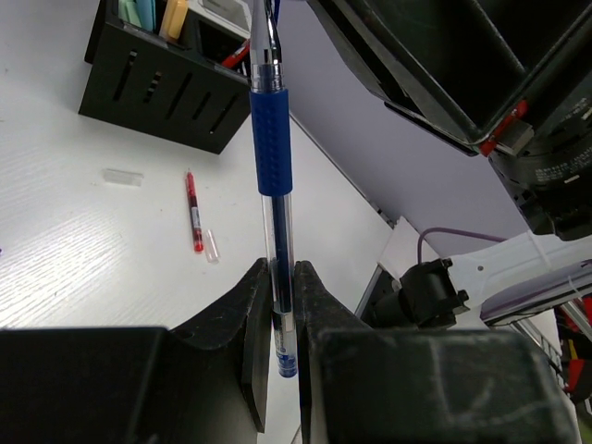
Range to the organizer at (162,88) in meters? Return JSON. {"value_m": 0.418}
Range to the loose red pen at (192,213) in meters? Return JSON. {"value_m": 0.446}
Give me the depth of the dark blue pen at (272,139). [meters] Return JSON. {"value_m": 0.099}
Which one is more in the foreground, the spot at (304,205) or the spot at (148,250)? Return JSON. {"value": "spot at (148,250)"}
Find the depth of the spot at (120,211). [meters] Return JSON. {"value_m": 0.393}
